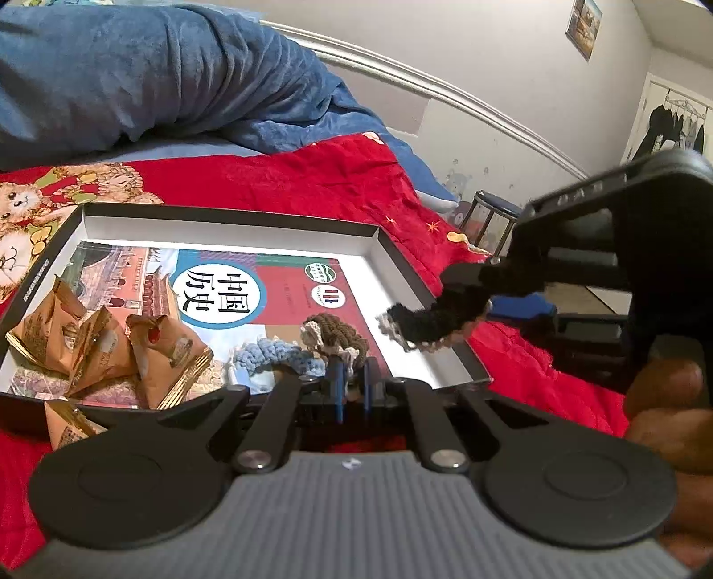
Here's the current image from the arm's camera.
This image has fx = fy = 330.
Which sits in front relative to the camera, the black-rimmed shallow box located at [232, 215] or the stool located at [499, 202]?
=> Between the black-rimmed shallow box located at [232, 215] and the stool located at [499, 202], the lens is nearest to the black-rimmed shallow box.
Please compare the rumpled blue duvet located at [147, 76] and the book located at [285, 294] and say which is nearer to the camera.
=> Depth-wise, of the rumpled blue duvet located at [147, 76] and the book located at [285, 294], the nearer is the book.
What is the distance between the camera and the spot at [565, 275] (centimeters)?
=> From the viewpoint of this photo, the spot at [565, 275] is 11.1 cm away.
Tell me which of the spot at [200, 21] and the spot at [418, 63] sits nearer to the lens.
=> In the comparison between the spot at [200, 21] and the spot at [418, 63], the closer to the camera is the spot at [200, 21].
Could you estimate how far the spot at [502, 165] is from the camera (centimeters)?
=> The camera is separated from the spot at [502, 165] by 151.3 cm.
